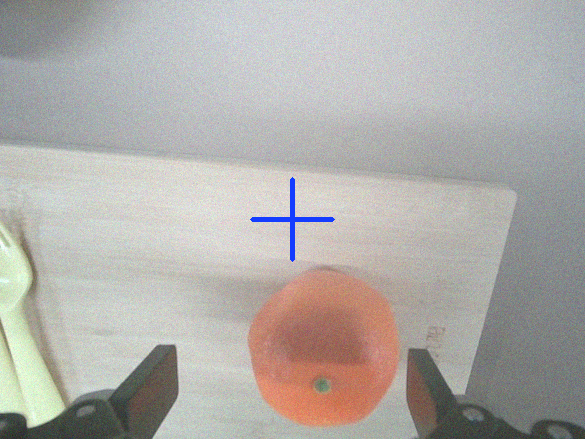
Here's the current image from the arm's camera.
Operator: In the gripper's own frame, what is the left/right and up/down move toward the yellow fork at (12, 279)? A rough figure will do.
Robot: To aim the arm at the yellow fork at (12, 279), jog it 158 mm to the left and 26 mm up.
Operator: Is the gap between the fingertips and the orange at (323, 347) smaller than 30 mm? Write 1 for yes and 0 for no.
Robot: 1
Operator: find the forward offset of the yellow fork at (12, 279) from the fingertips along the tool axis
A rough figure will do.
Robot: Ignoring sideways offset, the yellow fork at (12, 279) is ahead of the fingertips along the tool axis by 51 mm.
